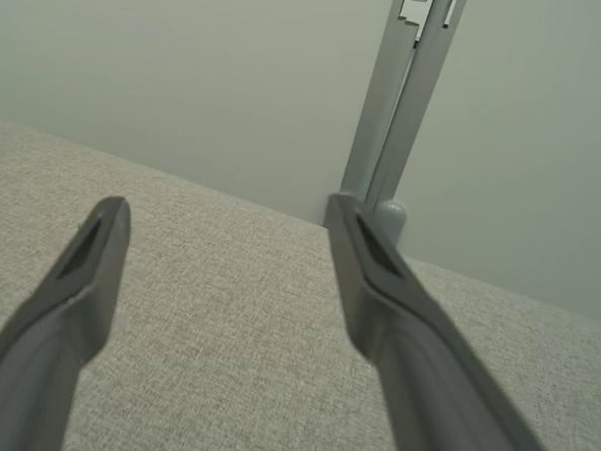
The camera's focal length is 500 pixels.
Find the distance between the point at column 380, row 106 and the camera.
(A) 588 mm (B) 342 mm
A

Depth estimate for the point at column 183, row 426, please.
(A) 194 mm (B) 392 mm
A

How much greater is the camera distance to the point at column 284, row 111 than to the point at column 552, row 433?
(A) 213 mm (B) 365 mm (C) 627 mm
B

